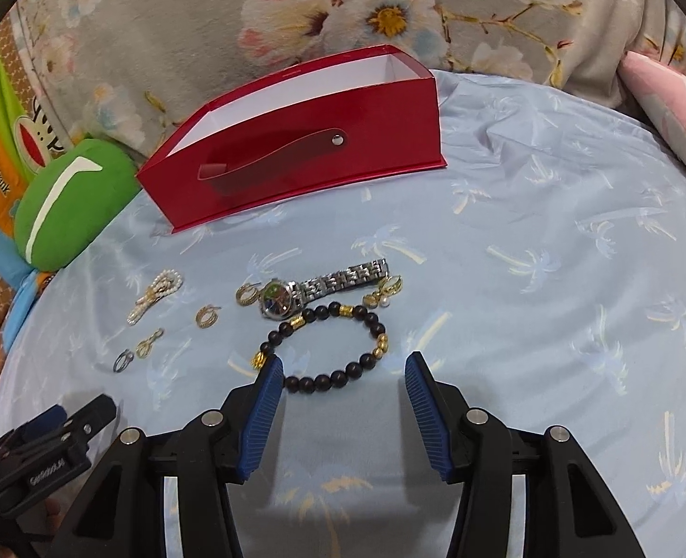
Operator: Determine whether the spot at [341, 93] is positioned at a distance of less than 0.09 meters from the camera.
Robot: nope
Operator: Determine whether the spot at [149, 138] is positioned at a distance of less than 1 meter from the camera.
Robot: yep
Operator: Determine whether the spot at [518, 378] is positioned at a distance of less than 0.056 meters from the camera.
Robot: nope
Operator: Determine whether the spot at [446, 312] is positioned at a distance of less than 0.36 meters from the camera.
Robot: yep
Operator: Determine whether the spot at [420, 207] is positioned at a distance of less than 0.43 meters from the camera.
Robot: yep
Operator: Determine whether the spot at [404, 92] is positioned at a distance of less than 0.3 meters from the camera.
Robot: yep
